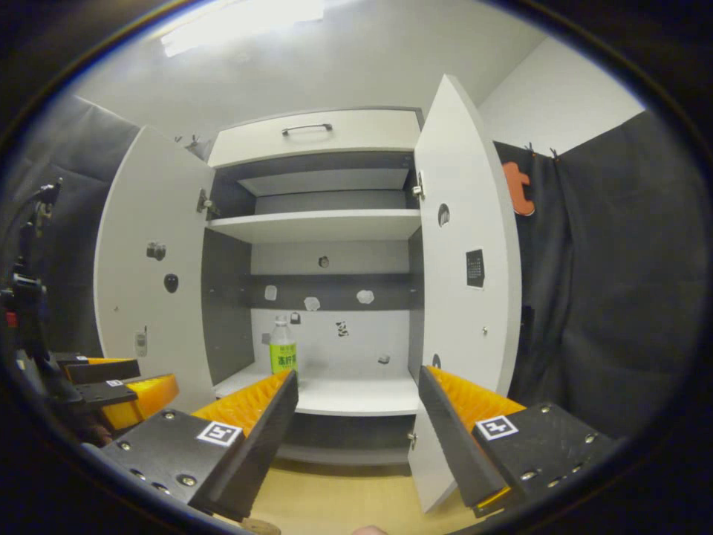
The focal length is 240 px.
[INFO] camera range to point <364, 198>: 27.7 inches
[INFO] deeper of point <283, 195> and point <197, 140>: point <197, 140>
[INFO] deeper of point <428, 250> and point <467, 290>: point <428, 250>
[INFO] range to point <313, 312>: 26.5 inches
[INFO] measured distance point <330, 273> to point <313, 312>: 5.5 inches
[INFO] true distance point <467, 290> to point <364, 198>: 21.9 inches
